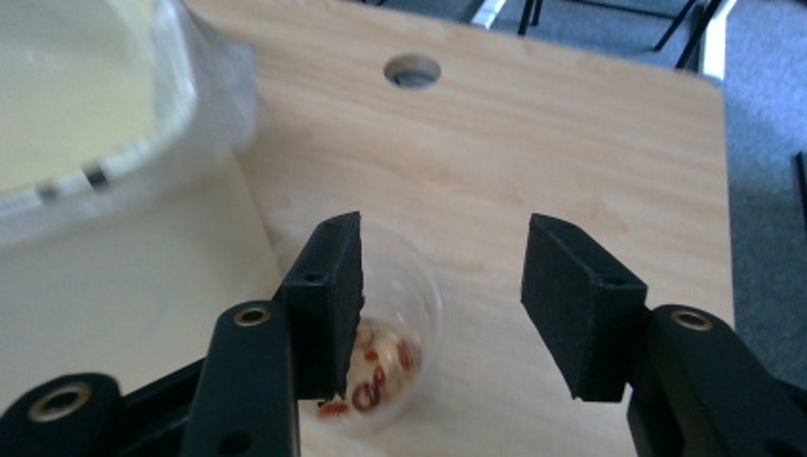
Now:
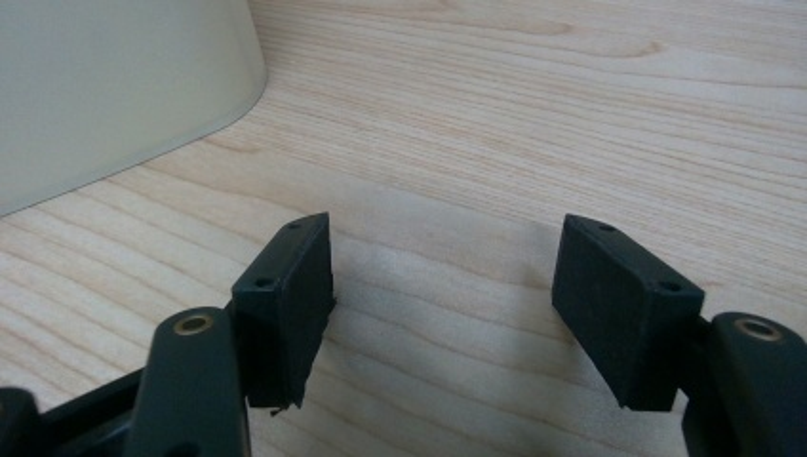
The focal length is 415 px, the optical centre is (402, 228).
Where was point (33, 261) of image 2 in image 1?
hidden
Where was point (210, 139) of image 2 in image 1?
hidden
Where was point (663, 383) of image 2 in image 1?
on the gripper
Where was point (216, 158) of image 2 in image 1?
hidden
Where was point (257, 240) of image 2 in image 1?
hidden
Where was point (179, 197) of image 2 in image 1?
hidden
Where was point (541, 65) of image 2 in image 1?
[458, 298]
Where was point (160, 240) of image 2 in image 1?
hidden
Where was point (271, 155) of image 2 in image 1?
hidden
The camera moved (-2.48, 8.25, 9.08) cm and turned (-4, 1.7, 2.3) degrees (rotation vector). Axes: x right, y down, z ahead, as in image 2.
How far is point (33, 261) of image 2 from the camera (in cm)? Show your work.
Same point in image 1: hidden, so can't triangulate
Estimated depth ≈ 11.5 cm
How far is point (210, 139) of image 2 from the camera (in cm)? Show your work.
Same point in image 1: hidden, so can't triangulate
Estimated depth ≈ 13.7 cm
